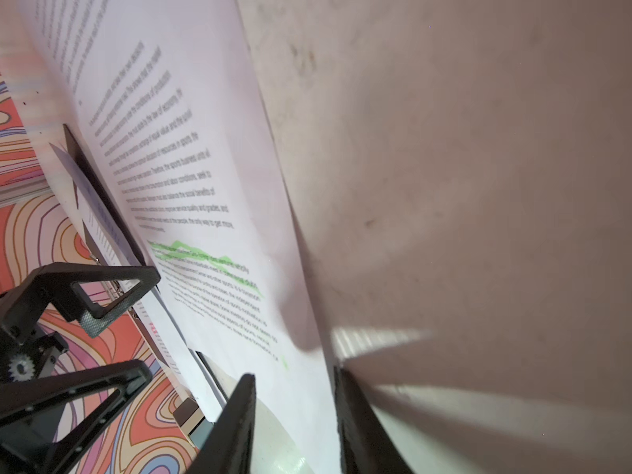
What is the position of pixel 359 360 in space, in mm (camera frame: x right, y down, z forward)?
(13, 37, 86)

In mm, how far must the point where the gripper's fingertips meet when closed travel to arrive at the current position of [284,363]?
32

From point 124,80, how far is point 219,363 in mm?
195

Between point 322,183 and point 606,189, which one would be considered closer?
point 606,189

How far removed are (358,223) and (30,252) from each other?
954 mm

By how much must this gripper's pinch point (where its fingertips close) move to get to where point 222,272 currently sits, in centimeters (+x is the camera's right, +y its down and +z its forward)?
(-3.6, -3.4, 3.3)

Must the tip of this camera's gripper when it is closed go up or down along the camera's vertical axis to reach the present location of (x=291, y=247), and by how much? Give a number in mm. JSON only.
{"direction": "up", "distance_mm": 47}

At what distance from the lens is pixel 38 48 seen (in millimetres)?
168

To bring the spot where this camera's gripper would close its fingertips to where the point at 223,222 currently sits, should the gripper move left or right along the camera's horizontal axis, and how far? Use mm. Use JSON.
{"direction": "left", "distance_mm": 27}

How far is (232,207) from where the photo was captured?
3.58 inches

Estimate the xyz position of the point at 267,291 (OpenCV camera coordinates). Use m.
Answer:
(-0.020, 0.020, 0.105)

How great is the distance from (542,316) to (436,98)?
38 millimetres

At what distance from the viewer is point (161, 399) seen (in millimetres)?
734

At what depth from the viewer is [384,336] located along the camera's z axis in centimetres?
7.4

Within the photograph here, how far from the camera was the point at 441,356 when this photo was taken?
0.065 metres

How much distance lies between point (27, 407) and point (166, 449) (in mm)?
832

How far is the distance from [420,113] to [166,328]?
13.69 inches

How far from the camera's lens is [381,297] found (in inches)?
2.70

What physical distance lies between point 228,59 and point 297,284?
6.4 centimetres

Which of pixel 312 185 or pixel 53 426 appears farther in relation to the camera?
pixel 53 426

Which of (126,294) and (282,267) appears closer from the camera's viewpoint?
(282,267)

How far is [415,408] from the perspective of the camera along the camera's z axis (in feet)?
0.258

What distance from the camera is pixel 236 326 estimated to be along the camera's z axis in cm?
14.8

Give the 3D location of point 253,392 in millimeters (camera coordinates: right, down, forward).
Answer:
(-21, 49, 89)

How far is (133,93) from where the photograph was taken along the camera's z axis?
97 mm

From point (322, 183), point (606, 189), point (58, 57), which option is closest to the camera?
point (606, 189)

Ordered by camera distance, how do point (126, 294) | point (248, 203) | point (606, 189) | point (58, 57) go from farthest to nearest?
1. point (126, 294)
2. point (58, 57)
3. point (248, 203)
4. point (606, 189)
